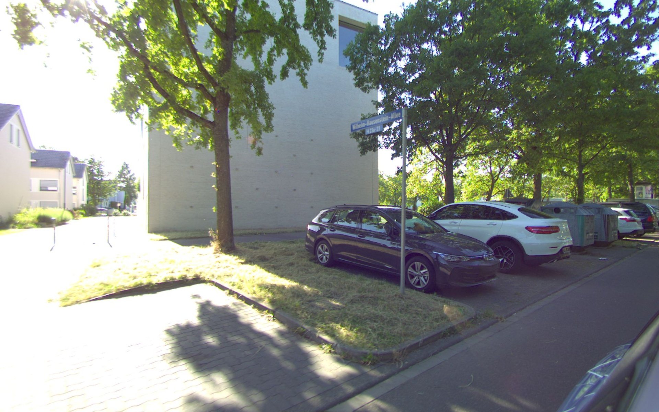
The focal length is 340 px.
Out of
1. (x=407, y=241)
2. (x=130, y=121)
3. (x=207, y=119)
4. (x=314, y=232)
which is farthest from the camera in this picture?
(x=130, y=121)

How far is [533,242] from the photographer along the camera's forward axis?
7438mm

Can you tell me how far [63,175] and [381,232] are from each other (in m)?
56.9

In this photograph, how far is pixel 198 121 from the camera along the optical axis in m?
9.13

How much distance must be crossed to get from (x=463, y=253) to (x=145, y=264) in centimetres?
645

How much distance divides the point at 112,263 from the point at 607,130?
54.5 ft

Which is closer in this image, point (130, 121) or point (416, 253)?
point (416, 253)

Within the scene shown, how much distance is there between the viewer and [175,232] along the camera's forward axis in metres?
16.5

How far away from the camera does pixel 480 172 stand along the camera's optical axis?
36.9m

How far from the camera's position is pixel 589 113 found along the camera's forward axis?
44.5 feet

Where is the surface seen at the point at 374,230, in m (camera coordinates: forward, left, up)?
(6.92, -1.01, -0.55)

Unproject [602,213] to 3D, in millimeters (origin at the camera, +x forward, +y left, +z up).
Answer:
(12499, -10161, -414)

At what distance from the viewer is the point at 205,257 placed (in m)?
8.00

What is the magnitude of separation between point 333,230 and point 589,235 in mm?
8811

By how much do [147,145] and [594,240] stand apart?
21029 mm

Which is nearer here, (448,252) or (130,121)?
(448,252)

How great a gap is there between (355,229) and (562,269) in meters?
5.14

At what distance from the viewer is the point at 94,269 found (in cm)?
710

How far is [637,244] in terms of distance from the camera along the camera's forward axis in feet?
42.9

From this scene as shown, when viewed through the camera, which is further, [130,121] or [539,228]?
[130,121]

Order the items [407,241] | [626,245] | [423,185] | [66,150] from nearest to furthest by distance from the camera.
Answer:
[407,241], [626,245], [423,185], [66,150]

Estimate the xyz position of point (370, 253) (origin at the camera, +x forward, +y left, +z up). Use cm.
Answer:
(695, -93, -100)

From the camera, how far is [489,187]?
38.8 m
